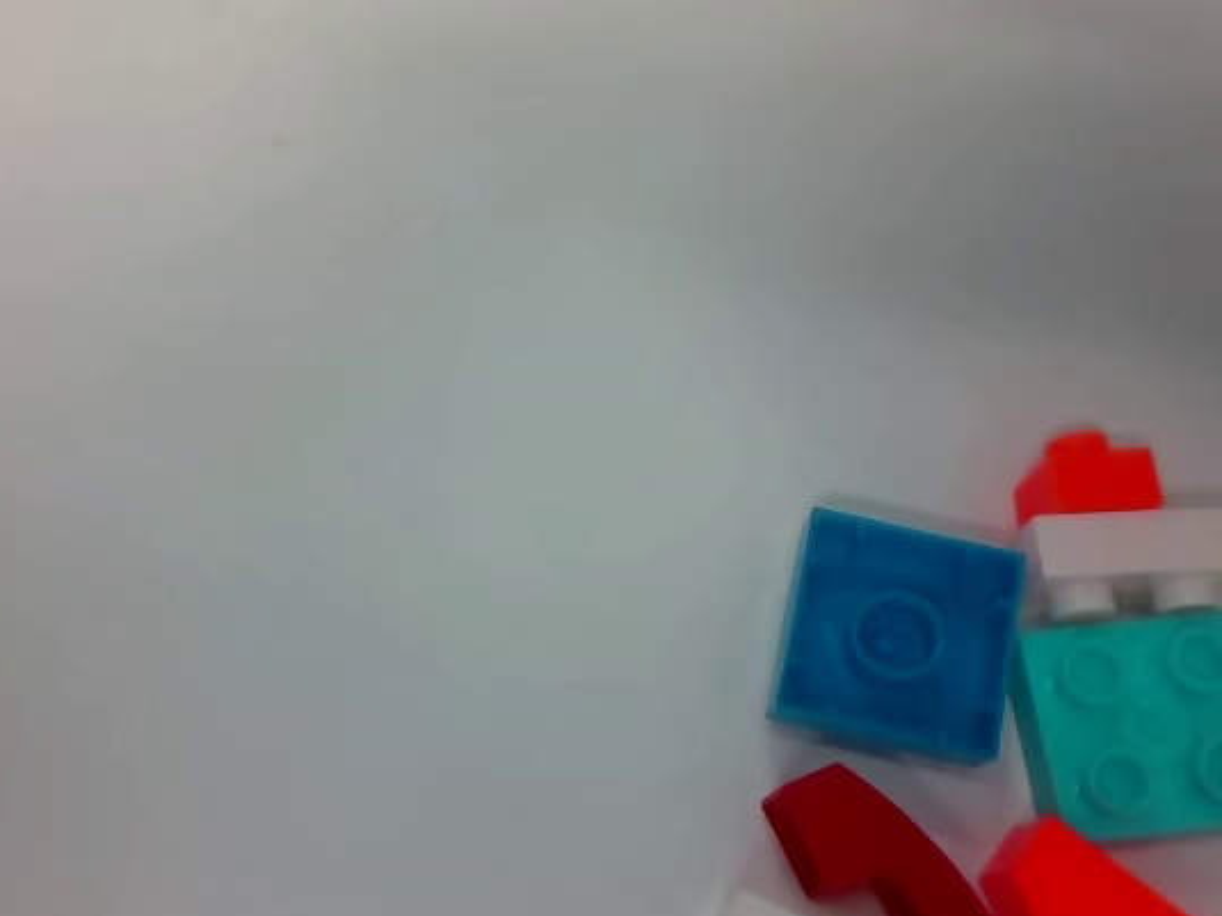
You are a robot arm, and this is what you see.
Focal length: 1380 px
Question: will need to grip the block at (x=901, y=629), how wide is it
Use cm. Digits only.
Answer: 3.2

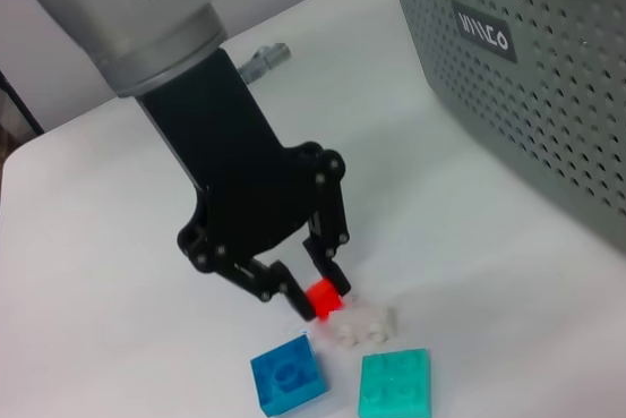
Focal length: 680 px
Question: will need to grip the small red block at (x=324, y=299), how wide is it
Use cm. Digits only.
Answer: 1.5

